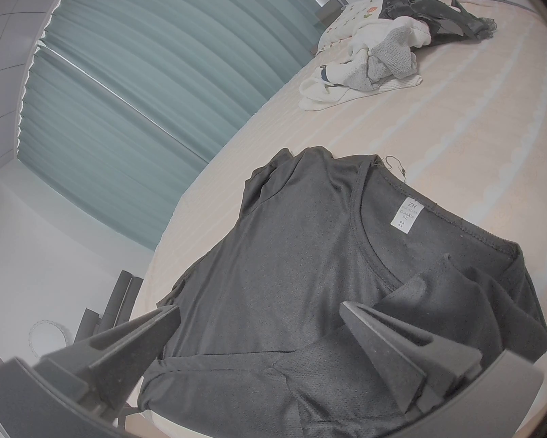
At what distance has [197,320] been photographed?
0.268 meters

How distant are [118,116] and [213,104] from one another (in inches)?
36.53

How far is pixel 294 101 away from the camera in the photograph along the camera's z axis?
579mm

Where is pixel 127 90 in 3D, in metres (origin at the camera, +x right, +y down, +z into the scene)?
(-1.217, -1.114, 0.983)

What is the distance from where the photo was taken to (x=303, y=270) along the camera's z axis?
0.629 feet

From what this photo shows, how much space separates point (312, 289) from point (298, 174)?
185mm

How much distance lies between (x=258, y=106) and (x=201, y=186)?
3.030 feet

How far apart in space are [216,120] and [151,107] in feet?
1.981

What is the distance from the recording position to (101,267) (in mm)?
1511

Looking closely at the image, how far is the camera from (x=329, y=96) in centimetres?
34.2

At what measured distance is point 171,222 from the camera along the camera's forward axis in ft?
3.653

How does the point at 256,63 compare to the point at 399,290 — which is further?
the point at 256,63

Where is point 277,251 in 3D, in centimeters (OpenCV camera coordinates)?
(0.6, 4.4, 23.6)

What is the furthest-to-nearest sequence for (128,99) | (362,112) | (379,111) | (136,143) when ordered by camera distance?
(136,143), (128,99), (362,112), (379,111)

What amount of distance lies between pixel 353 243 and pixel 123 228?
2682 mm

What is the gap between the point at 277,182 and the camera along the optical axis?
32.0 centimetres

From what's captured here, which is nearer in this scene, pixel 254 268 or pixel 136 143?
pixel 254 268

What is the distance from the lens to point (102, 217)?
5.479ft

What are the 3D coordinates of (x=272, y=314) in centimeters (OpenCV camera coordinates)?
(0.0, 10.7, 18.4)

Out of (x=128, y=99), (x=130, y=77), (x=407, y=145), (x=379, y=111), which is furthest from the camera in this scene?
(x=128, y=99)

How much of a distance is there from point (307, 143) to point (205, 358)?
411 millimetres

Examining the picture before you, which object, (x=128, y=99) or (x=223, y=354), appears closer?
(x=223, y=354)

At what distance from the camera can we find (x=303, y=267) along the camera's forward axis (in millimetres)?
194
